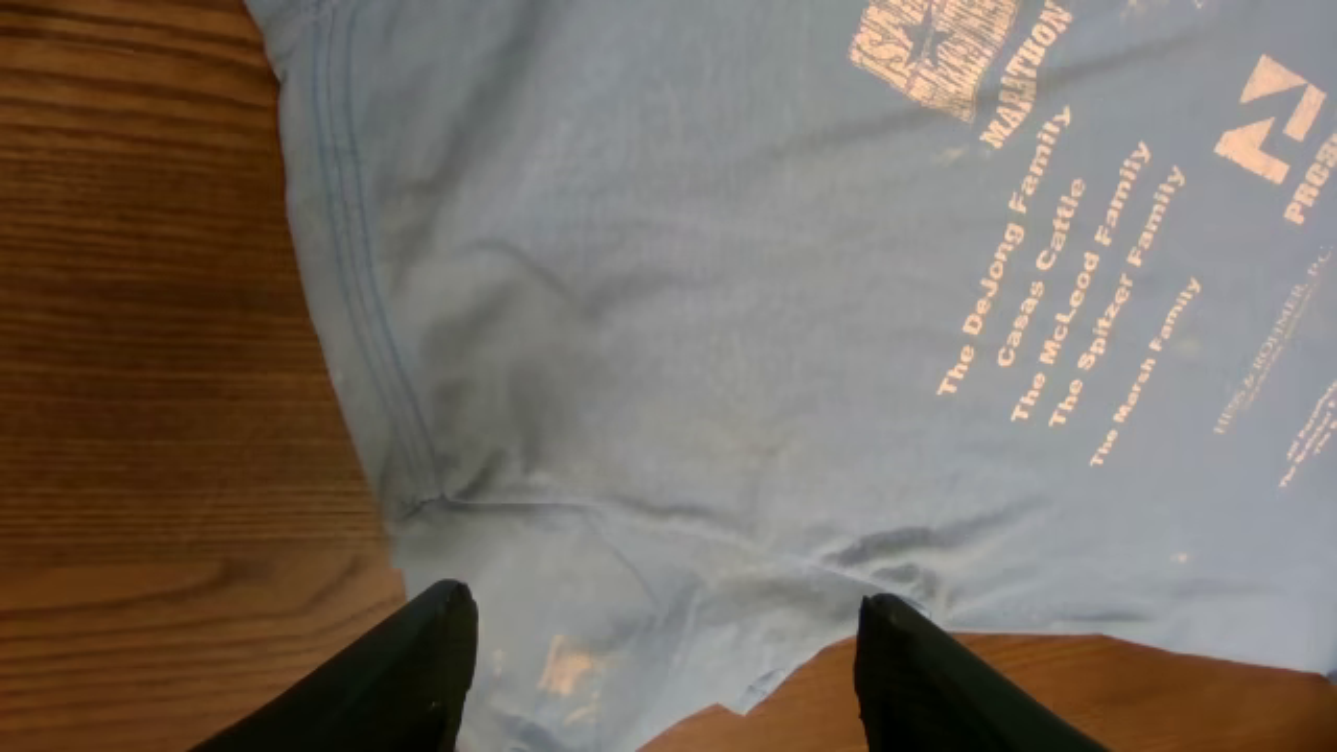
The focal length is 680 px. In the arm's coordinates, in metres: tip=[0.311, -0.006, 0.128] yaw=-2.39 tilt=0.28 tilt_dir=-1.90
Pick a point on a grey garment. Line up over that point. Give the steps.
Grey garment: at (763, 366)
Spot straight below the gripper: (564, 349)
Error right in the picture ~ 0.070 m
Error up in the picture ~ -0.011 m
Picture right, in the arm's axes = (cos(yaw), sin(yaw)) = (cos(-2.39), sin(-2.39)) = (-0.731, -0.683)
Picture up, in the arm's axes = (-sin(yaw), cos(yaw)) = (0.683, -0.731)
Move = error right * picture right + error up * picture up = 0.070 * (-0.731, -0.683) + (-0.011) * (0.683, -0.731) = (-0.059, -0.040) m
Target = tip + move = (0.311, -0.006) + (-0.059, -0.040) = (0.252, -0.046) m
Distance to move = sqrt((-0.059)**2 + (-0.040)**2) = 0.071 m
Lined up to begin with (within 0.02 m)? 0.071 >= 0.02, so no
